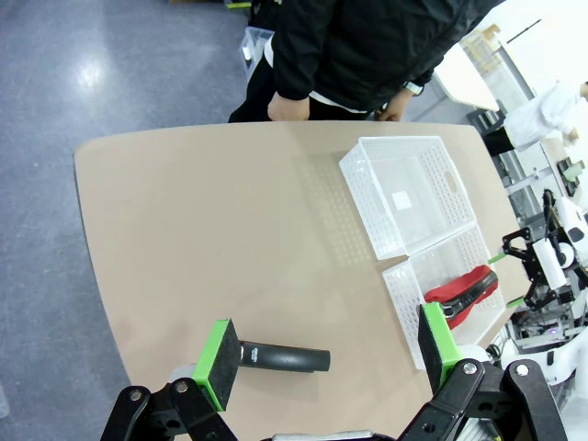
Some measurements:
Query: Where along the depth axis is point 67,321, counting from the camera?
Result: 954 mm
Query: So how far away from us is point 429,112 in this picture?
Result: 1242 mm
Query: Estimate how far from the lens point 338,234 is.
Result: 546 mm
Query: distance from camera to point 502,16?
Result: 2388 mm
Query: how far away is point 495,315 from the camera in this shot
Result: 617 mm
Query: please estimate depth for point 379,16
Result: 503 mm
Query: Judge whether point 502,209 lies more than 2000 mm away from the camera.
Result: No
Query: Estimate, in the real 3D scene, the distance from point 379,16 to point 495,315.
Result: 650 mm
